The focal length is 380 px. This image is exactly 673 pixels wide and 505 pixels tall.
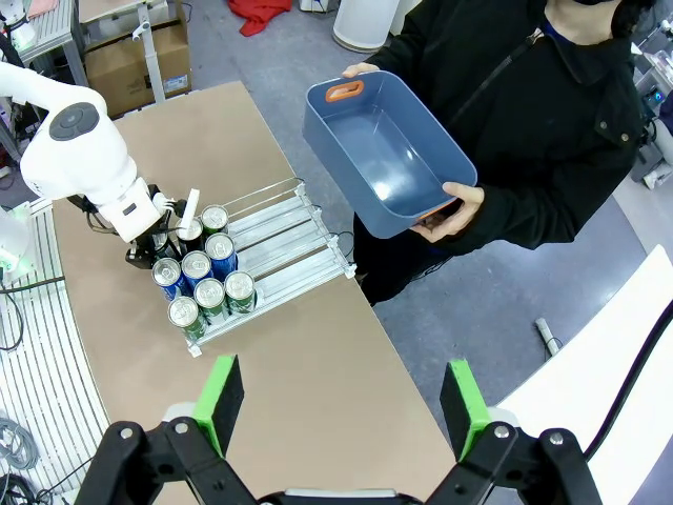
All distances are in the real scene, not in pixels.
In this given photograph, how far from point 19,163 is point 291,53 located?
1906 mm

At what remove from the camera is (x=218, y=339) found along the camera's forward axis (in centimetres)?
71.4

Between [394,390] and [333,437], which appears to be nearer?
[333,437]

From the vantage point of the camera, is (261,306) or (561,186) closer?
(561,186)

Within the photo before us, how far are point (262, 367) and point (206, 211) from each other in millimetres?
318

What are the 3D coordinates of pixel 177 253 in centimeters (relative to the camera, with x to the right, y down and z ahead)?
(-30.0, -1.9, 67.7)

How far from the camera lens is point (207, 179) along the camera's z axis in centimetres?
84.4

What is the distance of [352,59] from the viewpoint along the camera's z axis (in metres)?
2.384

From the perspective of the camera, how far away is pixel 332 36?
245.8 cm

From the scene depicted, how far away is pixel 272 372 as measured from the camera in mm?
712

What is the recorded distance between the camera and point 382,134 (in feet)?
2.311

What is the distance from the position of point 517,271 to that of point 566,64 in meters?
1.739

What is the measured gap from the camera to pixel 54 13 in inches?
46.49

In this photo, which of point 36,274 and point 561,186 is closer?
point 561,186

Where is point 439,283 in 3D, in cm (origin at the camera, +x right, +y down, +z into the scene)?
(53.4, 10.4, 188.2)

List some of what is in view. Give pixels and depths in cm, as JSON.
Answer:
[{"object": "blue bin", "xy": [385, 158], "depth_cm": 68.7}, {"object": "dispenser", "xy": [281, 234], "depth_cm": 82.1}]

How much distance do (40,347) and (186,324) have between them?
1.764 feet

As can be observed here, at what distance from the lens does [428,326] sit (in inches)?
70.35
